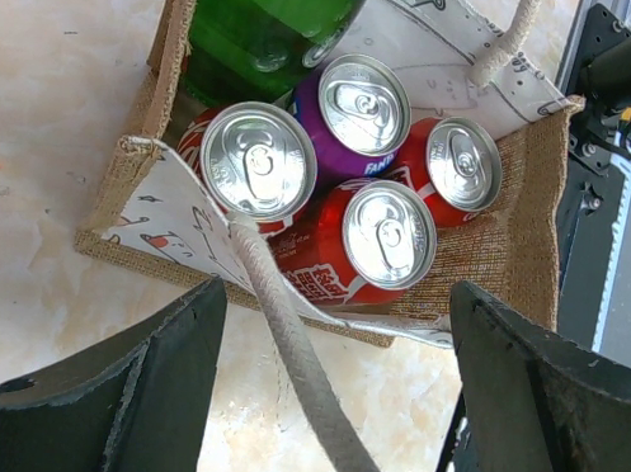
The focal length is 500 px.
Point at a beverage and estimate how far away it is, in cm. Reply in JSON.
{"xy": [361, 248], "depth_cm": 23.2}
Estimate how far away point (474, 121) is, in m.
0.290
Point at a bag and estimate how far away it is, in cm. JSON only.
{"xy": [155, 223], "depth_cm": 21.4}
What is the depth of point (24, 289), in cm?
26.7
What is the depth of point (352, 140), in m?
0.242
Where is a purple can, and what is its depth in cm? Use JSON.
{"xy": [352, 109], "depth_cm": 24.4}
